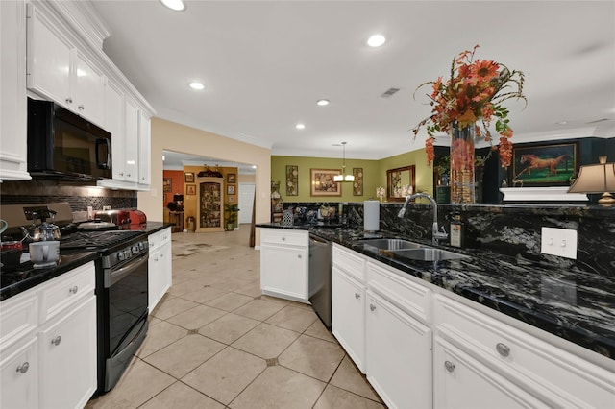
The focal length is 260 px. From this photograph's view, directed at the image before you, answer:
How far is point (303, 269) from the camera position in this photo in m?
2.80

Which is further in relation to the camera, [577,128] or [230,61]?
[577,128]

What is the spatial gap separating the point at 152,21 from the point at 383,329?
2768 mm

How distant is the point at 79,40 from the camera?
1818mm

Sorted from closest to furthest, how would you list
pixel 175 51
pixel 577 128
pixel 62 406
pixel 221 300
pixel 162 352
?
pixel 62 406 → pixel 162 352 → pixel 175 51 → pixel 221 300 → pixel 577 128

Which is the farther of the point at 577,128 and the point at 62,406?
the point at 577,128

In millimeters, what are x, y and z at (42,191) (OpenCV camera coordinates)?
(-2029, -99, 1990)

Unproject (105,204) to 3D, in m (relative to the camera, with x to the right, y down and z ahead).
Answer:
(-2.26, -0.01, 2.90)

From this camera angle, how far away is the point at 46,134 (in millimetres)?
1502

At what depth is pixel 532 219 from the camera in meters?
1.25

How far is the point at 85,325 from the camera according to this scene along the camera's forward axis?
1377 mm

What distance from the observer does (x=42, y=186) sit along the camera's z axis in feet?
6.53

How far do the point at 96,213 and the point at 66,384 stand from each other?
1.82m

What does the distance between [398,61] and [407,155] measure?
4.95 meters

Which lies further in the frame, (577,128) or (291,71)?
(577,128)

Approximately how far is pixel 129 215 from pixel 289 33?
2395 millimetres

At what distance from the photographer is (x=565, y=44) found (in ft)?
7.96

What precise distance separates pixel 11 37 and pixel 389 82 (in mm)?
3211

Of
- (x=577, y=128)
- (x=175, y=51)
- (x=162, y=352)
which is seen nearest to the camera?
(x=162, y=352)

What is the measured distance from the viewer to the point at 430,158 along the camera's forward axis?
5.68 ft

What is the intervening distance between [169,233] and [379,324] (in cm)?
274

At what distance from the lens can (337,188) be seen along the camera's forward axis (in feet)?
26.8

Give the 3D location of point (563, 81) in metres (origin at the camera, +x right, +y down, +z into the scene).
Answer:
(3.16, -1.52, 3.20)
